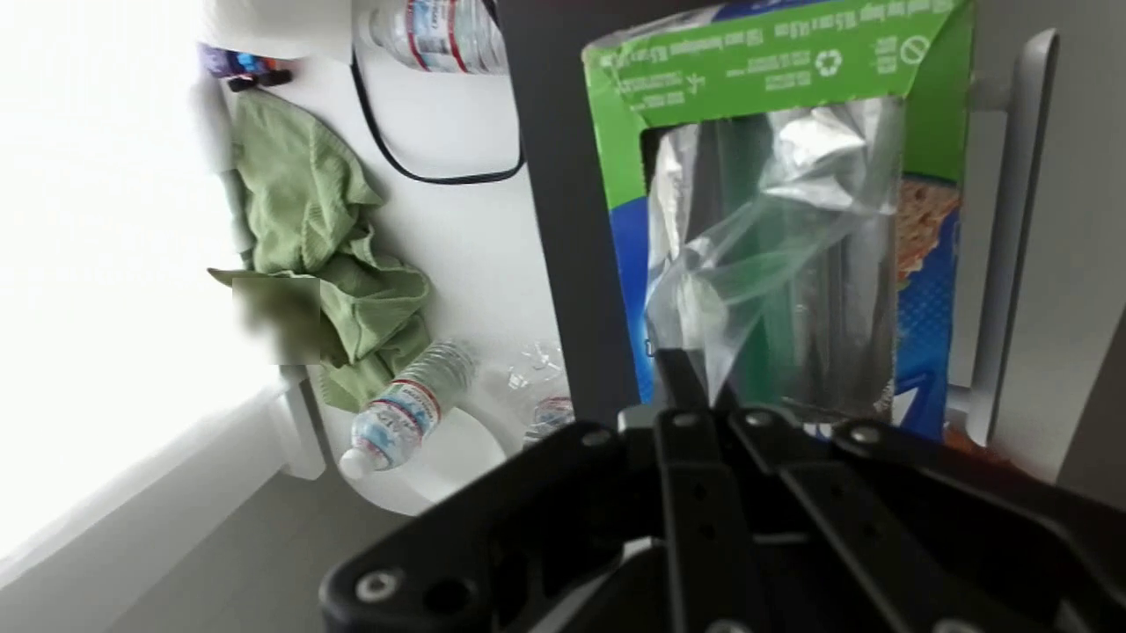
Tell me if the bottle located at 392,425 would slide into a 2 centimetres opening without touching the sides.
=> No
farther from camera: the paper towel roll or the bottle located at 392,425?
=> The bottle
